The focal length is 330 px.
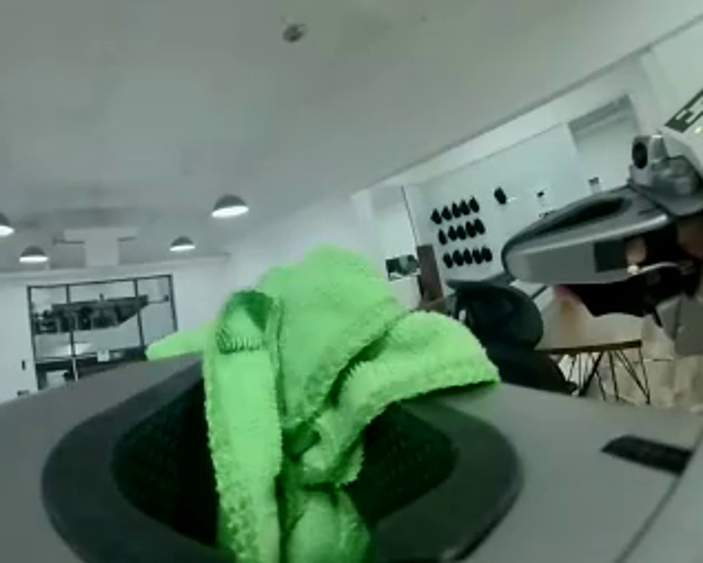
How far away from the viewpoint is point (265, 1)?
86.06 inches

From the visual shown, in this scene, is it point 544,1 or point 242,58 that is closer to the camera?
point 544,1

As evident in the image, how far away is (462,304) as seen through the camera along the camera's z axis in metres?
0.908

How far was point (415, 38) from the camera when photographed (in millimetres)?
2946

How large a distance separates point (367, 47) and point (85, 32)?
10.098 ft

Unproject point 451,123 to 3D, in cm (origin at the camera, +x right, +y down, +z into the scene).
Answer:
(103.6, -148.2, 304.9)

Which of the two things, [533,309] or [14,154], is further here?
[14,154]

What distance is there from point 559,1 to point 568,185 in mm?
2632

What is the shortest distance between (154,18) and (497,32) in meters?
3.159

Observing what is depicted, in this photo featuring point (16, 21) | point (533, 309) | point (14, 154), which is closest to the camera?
point (533, 309)

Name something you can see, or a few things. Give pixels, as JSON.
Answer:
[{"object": "cloth", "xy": [316, 386]}]

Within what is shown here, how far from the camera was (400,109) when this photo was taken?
3353 millimetres

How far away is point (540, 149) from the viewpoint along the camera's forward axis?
14.072ft

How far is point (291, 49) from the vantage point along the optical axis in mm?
2989

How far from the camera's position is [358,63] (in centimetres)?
348.9

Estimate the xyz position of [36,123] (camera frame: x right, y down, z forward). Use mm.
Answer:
(-3826, -1714, 2620)

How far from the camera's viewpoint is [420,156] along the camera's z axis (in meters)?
3.381

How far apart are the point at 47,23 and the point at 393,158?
3.777m
